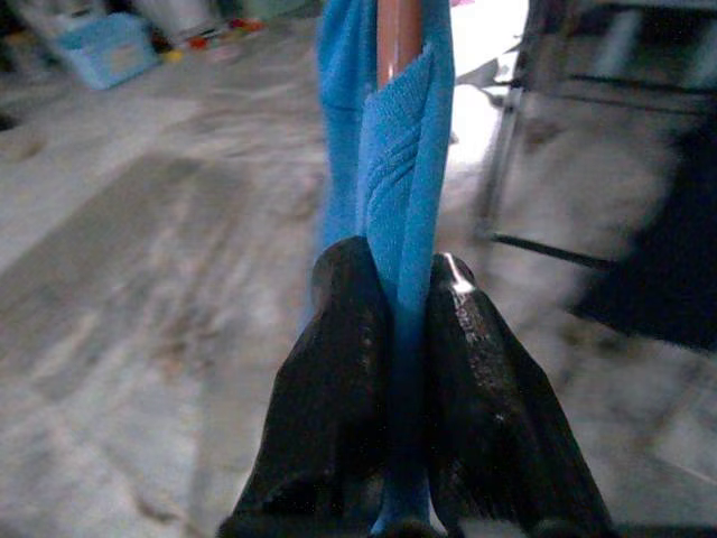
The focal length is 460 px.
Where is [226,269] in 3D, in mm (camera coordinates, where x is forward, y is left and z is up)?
(1037, 302, -13)

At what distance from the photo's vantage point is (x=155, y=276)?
1.044 m

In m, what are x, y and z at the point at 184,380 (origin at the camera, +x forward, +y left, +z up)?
(0.865, 0.333, -0.222)

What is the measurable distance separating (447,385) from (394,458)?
0.69 inches

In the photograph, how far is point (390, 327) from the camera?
0.233 feet

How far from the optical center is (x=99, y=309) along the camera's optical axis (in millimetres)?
994

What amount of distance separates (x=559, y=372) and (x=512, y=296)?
0.562ft

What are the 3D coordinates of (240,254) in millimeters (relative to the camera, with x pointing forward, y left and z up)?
(1066, 278, 21)

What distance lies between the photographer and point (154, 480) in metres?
0.755

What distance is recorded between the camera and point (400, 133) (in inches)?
3.02

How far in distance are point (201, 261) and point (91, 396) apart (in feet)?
1.162

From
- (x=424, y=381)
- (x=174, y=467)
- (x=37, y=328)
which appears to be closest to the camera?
(x=424, y=381)

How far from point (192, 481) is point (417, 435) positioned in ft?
2.650

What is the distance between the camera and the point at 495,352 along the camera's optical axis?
0.062m

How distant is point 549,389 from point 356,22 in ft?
0.310

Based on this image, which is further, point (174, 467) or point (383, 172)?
point (174, 467)

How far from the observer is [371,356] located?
2.36 inches

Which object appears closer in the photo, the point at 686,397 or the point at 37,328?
the point at 686,397

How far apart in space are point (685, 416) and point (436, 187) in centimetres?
92.4

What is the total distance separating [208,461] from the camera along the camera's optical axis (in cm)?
76.7

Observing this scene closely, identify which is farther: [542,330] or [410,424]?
[542,330]

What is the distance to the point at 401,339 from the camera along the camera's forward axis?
7.1 cm

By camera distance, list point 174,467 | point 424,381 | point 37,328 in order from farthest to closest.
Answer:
point 37,328 → point 174,467 → point 424,381
